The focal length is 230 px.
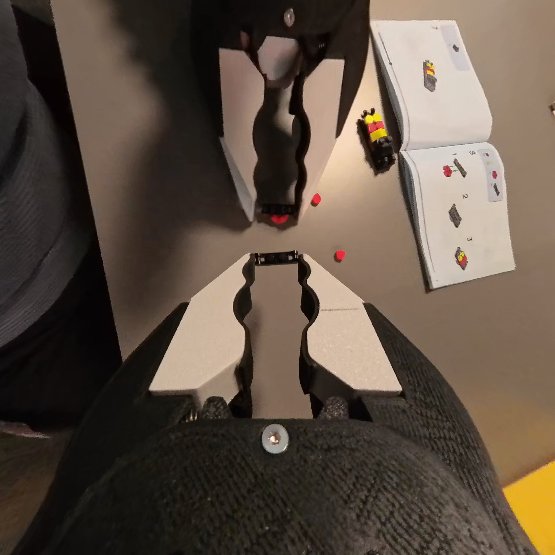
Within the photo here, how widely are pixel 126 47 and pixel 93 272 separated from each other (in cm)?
22.2

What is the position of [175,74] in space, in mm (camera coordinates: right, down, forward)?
(-84, -168, 193)

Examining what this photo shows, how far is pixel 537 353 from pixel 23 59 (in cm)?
51.1

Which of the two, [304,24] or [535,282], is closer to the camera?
[304,24]

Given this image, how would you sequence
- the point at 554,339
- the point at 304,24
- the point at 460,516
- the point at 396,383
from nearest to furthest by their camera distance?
1. the point at 460,516
2. the point at 396,383
3. the point at 304,24
4. the point at 554,339

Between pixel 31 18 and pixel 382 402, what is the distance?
0.499m

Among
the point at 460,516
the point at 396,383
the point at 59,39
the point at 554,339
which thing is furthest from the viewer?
the point at 554,339

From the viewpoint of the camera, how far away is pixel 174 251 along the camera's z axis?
0.184m

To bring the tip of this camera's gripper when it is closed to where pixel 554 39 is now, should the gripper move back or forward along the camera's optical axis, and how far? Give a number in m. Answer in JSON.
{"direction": "forward", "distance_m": 0.115}

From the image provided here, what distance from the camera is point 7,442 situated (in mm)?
729

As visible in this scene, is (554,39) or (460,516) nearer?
(460,516)

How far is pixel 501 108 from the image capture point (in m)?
0.250

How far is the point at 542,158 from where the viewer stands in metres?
0.255

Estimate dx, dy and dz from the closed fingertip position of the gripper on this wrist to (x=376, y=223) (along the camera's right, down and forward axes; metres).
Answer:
(0.093, -0.036, 0.063)

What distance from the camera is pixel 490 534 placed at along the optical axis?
3.9 cm

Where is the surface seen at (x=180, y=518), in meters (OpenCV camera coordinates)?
(-0.017, 0.041, 0.040)

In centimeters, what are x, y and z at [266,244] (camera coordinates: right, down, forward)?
(-0.9, -2.8, 19.8)

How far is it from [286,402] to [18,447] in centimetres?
107.7

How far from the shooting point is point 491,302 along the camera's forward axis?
0.233 meters

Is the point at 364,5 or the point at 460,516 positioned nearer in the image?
the point at 460,516

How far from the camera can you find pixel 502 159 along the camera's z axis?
0.246 m

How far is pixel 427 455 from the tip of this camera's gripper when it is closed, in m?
0.120

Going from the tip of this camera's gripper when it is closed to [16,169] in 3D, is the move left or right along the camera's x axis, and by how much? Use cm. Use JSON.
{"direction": "left", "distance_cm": 20.7}

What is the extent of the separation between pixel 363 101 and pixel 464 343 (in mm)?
252

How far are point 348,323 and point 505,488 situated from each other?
293 mm

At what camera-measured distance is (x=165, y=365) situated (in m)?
0.070

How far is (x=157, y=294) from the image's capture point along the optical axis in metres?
0.180
